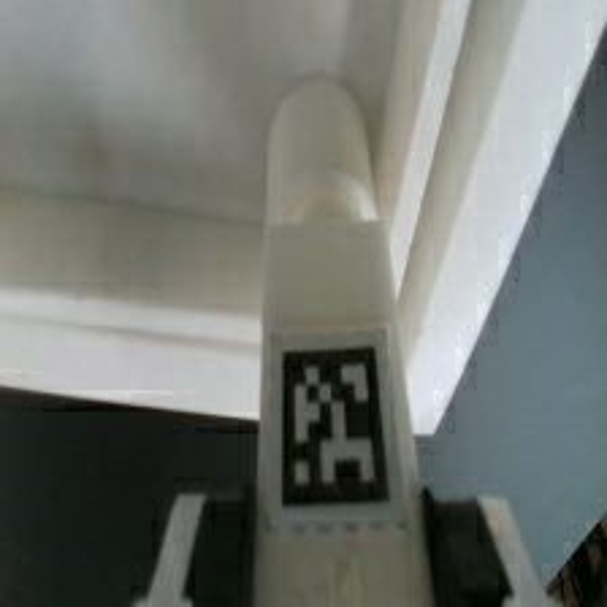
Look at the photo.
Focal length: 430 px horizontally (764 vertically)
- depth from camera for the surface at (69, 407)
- Close to 19.9 cm.
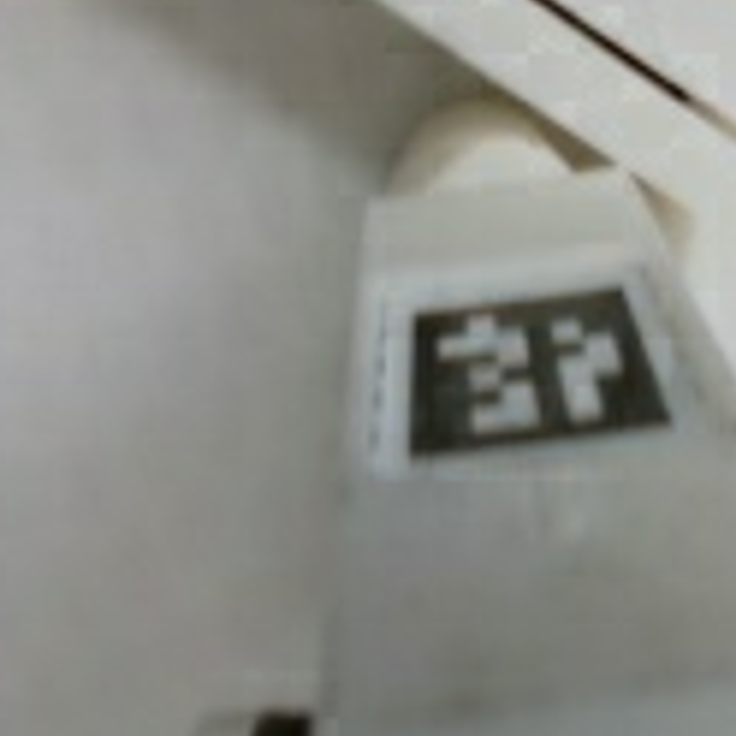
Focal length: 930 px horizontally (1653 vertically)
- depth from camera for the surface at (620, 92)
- Close to 11.1 cm.
